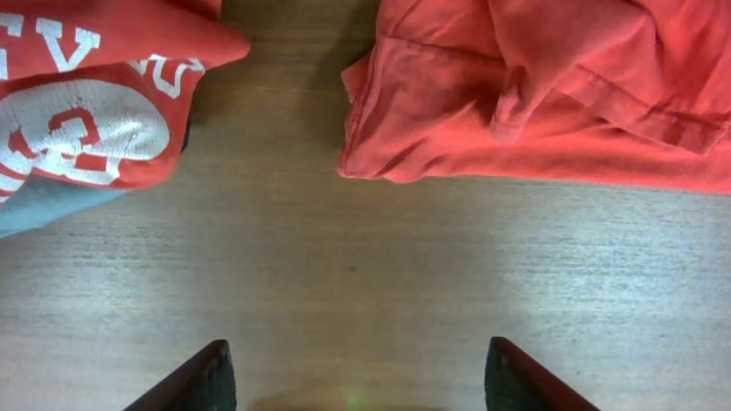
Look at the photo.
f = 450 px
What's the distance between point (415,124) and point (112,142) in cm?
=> Approximately 15.3 cm
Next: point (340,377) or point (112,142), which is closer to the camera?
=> Point (112,142)
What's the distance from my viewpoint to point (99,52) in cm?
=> Approximately 18.4 cm
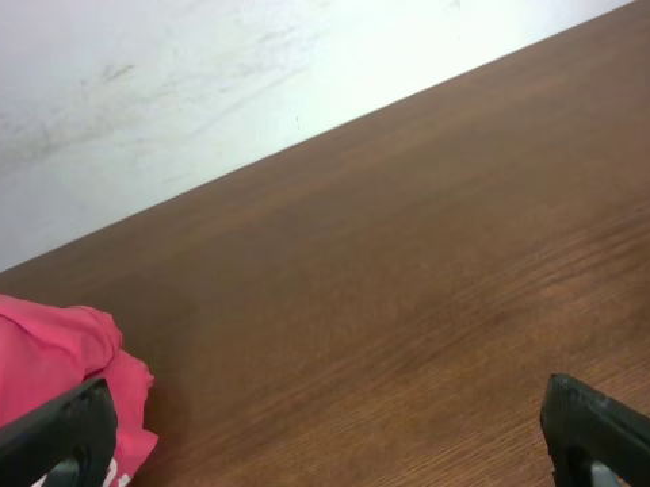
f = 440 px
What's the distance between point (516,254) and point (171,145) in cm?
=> Approximately 44.6 cm
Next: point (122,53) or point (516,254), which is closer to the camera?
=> Point (516,254)
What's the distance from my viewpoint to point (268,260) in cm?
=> Approximately 42.6 cm
